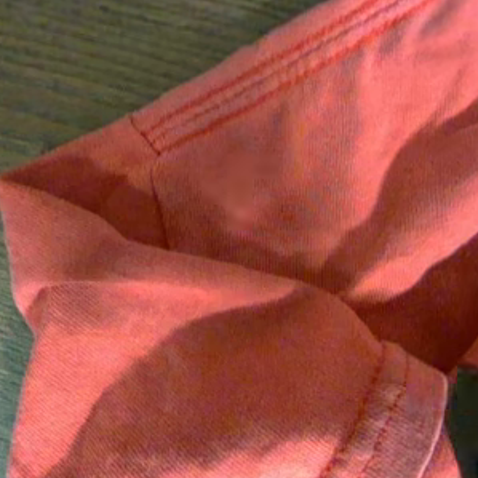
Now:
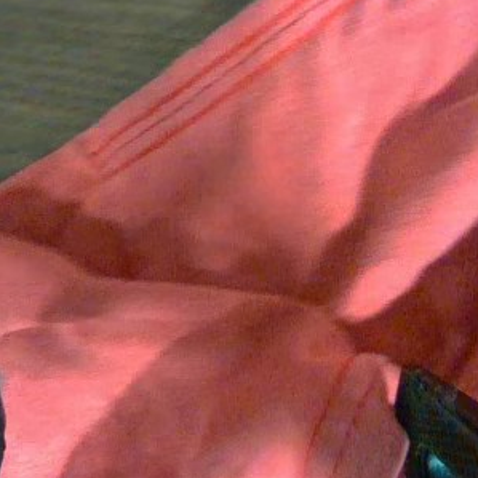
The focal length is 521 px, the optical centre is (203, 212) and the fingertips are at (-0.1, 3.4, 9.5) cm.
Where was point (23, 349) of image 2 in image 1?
[60, 303]
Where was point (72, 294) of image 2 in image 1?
[111, 258]
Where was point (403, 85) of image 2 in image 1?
[429, 103]
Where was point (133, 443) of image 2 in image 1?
[154, 403]
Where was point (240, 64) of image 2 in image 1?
[288, 67]
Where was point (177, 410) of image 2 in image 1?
[199, 376]
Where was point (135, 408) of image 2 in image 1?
[158, 370]
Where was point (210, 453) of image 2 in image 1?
[229, 420]
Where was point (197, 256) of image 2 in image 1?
[229, 235]
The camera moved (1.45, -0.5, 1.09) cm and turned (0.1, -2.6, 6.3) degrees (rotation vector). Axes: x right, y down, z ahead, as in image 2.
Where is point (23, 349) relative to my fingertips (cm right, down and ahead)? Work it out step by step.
Match in image 1: (60, 303)
Lens distortion: small
Without the rotation = (60, 303) rotated by (-0.1, 2.6, -6.3) degrees = (96, 317)
Shift in x = 96 - 23 = 73 px
Pixels from centre = 96 - 203 = -107 px
Depth = (focal length * move right - pixels from centre * move ahead) / shift = (521 * 1.45 - (-107) * 1.09) / 73 = (755.45 - (-116.63)) / 73 = 872.08 / 73 = 11.9 cm
Right of the camera = (x - centre x) * depth / focal length = (23 - 203) * 11.9 / 521 = -4.1 cm
Down from the camera = (y - centre y) * depth / focal length = (349 - 212) * 11.9 / 521 = 3.1 cm
From the fingertips = (right, down, depth) - fingertips = (-4.1, 3.1, 11.9) - (-0.1, 3.4, 9.5) = (-4.0, -0.3, 2.4) cm
If I closed now, would that point be between the fingertips? no
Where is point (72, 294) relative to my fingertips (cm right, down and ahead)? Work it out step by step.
Match in image 1: (111, 258)
Lens distortion: small
Without the rotation = (111, 258) rotated by (-0.1, 2.6, -6.3) degrees = (141, 267)
Shift in x = 141 - 72 = 69 px
Pixels from centre = 141 - 203 = -62 px
Depth = (focal length * move right - pixels from centre * move ahead) / shift = (521 * 1.45 - (-62) * 1.09) / 69 = (755.45 - (-67.58)) / 69 = 823.03 / 69 = 11.9 cm
Right of the camera = (x - centre x) * depth / focal length = (72 - 203) * 11.9 / 521 = -3.0 cm
Down from the camera = (y - centre y) * depth / focal length = (294 - 212) * 11.9 / 521 = 1.9 cm
From the fingertips = (right, down, depth) - fingertips = (-3.0, 1.9, 11.9) - (-0.1, 3.4, 9.5) = (-2.9, -1.5, 2.4) cm
If I closed now, would that point be between the fingertips? no
